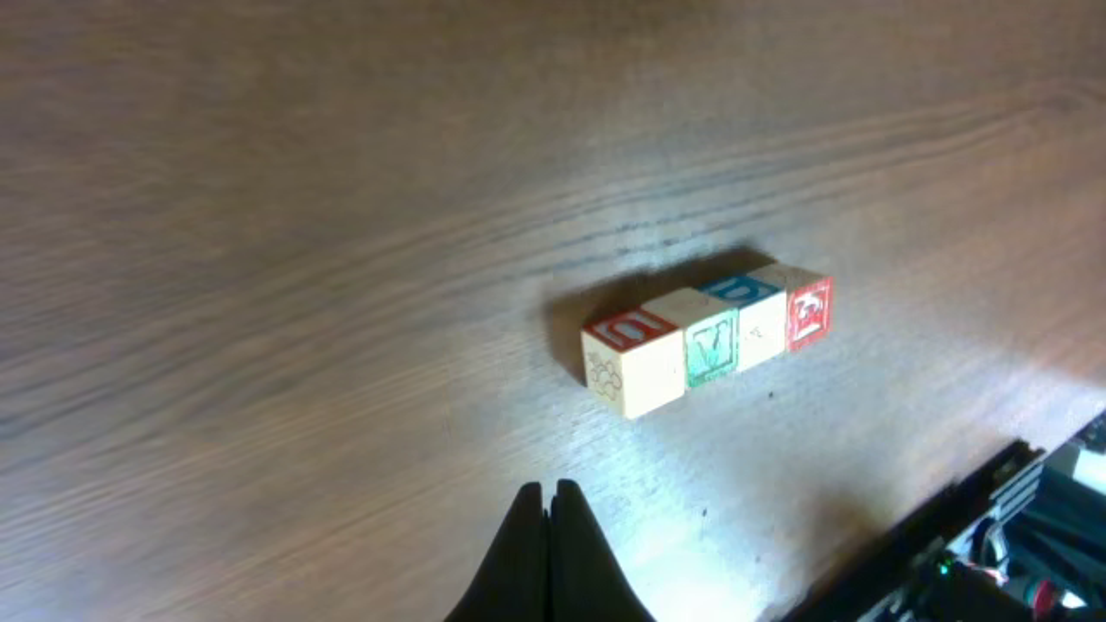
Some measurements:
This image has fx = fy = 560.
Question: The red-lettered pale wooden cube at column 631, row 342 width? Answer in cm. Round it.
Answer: 4 cm

